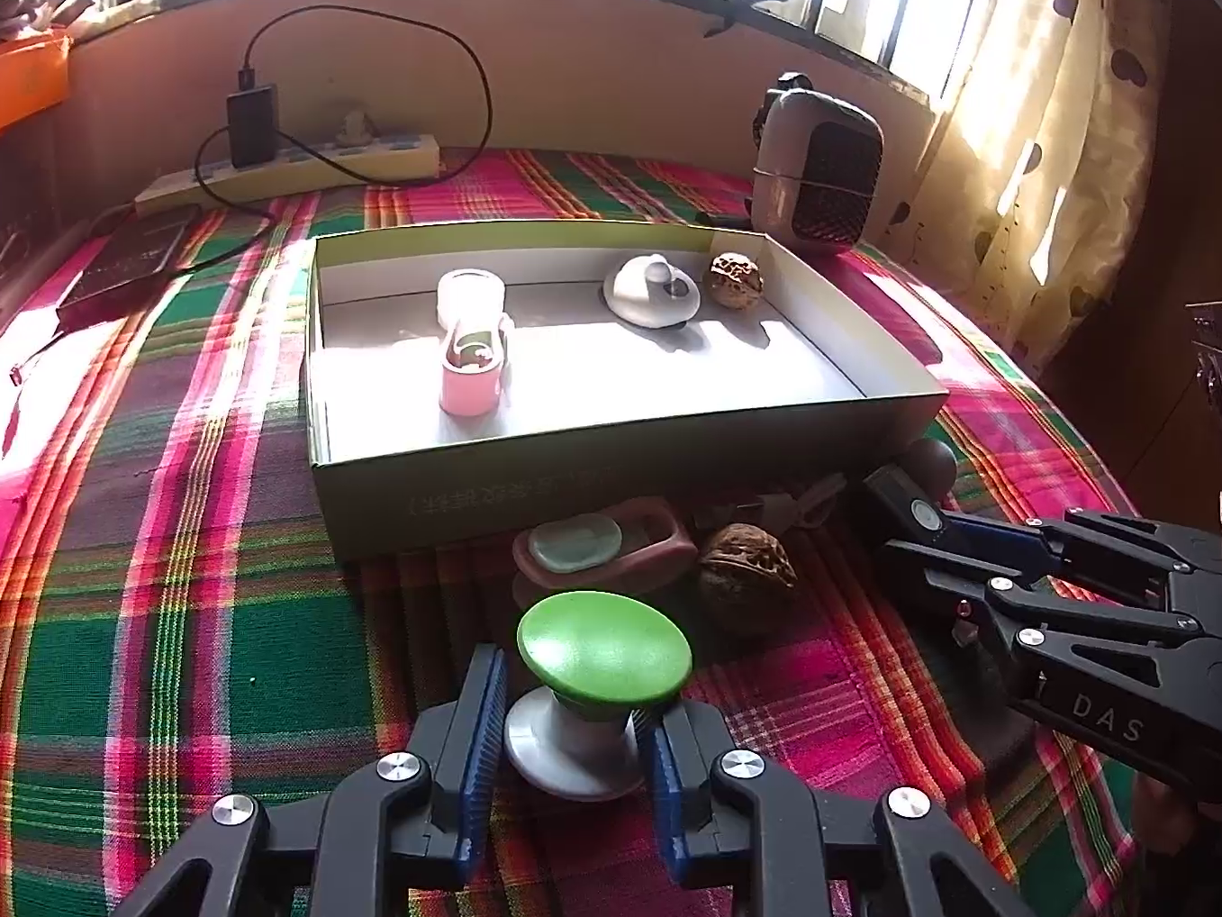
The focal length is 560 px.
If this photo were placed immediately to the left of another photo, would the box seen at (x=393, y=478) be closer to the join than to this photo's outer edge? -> no
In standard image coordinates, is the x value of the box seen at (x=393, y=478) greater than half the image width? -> no
